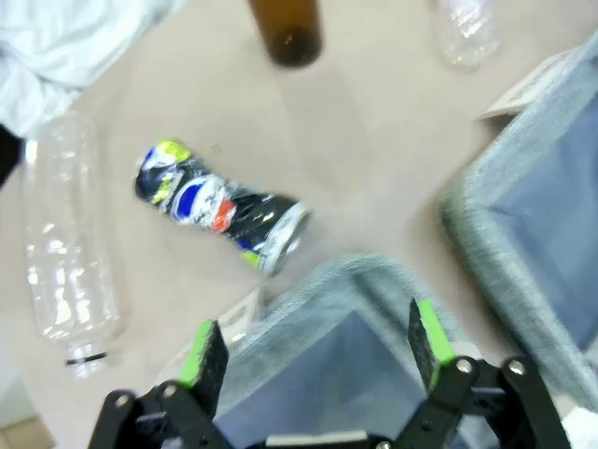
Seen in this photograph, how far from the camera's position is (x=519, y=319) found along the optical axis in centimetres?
18.5

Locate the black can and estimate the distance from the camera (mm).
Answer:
(220, 200), 229 mm

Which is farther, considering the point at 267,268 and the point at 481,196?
the point at 267,268

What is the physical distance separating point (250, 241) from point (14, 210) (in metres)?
0.340

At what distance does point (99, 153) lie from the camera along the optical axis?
0.991ft

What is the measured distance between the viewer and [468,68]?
0.859 feet

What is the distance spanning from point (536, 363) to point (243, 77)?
0.343m

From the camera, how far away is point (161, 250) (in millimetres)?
279

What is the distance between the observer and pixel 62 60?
34.7 cm

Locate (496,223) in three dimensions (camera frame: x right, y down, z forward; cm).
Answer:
(15.6, -0.5, 23.6)

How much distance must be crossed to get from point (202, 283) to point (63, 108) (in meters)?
0.374

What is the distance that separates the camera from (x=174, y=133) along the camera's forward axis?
0.291 metres

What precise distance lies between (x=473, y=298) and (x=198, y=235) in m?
0.232

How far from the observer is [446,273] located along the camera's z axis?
24.8 cm

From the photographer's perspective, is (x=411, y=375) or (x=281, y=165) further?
(x=281, y=165)

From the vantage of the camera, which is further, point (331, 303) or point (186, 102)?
point (186, 102)

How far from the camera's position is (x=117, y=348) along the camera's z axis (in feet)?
0.898

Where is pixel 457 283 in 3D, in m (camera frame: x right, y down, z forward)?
(0.125, 0.043, 0.245)
